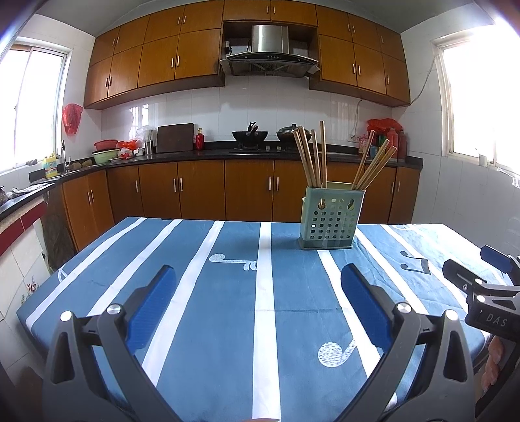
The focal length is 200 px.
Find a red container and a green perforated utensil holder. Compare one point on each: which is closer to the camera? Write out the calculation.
Red container: pixel (109, 144), depth ≈ 161.4 cm
Green perforated utensil holder: pixel (331, 211), depth ≈ 40.4 cm
Compare the depths: 40.4 < 161.4
Closer to the camera: green perforated utensil holder
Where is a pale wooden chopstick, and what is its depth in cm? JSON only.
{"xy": [382, 151], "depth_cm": 32.1}
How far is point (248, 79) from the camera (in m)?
1.746
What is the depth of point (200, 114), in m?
1.850
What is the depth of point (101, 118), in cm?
174.1
